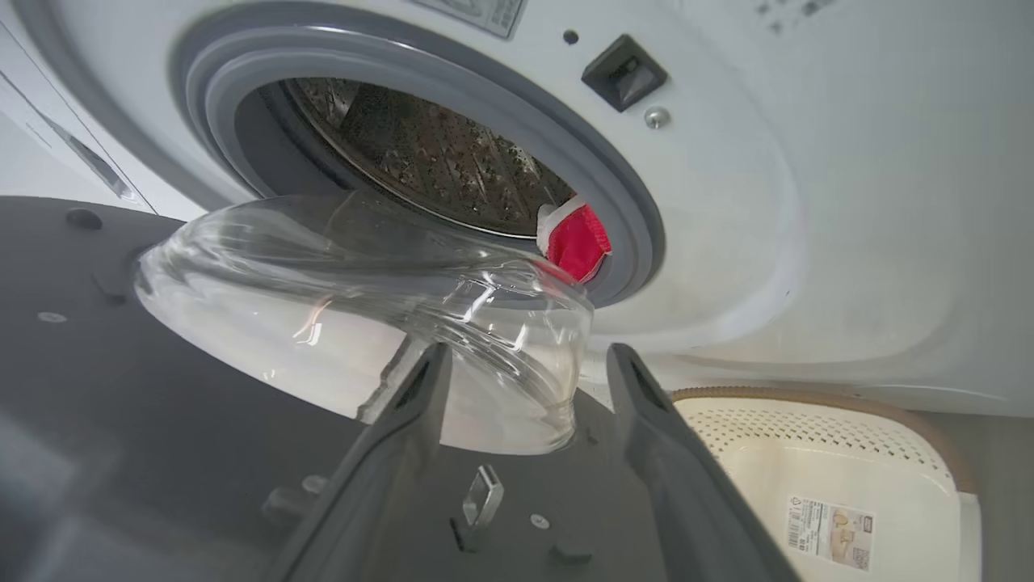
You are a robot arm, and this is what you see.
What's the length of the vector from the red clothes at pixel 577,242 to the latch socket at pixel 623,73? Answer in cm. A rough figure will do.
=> 22 cm
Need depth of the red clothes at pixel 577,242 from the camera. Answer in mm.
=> 363 mm
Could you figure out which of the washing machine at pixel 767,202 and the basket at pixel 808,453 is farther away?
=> the basket
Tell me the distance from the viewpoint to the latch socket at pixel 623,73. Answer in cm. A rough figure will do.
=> 14 cm
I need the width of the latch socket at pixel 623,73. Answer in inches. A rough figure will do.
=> 1 in
